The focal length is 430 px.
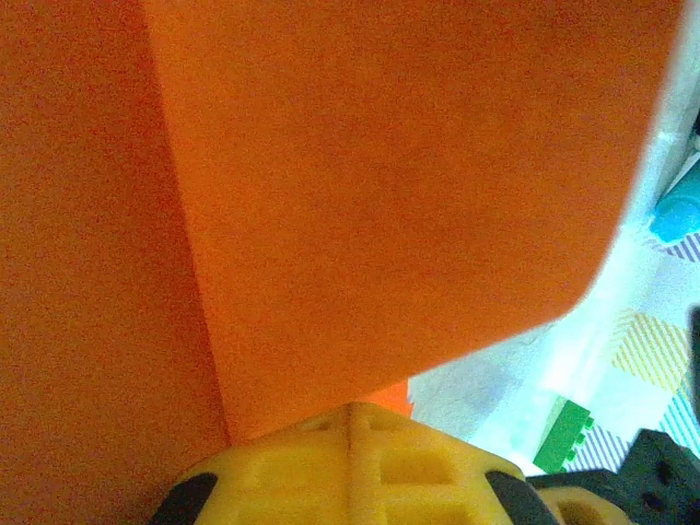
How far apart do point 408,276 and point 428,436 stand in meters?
0.031

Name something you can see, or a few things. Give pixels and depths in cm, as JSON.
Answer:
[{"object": "orange paper", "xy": [383, 197], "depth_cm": 7.4}]

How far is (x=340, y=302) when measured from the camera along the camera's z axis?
2.97 inches

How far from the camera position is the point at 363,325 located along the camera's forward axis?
8.2 cm

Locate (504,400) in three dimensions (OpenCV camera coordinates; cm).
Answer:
(7.6, 6.5, 20.3)

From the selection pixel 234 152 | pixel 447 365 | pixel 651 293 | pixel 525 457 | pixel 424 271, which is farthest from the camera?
pixel 651 293

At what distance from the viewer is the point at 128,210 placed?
45mm

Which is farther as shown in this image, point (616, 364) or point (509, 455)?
point (616, 364)

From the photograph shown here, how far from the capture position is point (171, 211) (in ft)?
0.161

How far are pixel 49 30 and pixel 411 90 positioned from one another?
0.050 meters

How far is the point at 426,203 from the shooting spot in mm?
83

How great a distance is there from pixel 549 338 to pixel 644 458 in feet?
0.296

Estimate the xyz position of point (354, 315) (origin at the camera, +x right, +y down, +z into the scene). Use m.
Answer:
(0.002, 0.010, 0.080)

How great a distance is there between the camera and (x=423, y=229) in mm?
86

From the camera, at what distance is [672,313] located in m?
0.563

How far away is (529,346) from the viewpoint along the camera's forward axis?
19.9 centimetres

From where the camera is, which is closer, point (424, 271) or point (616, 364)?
point (424, 271)
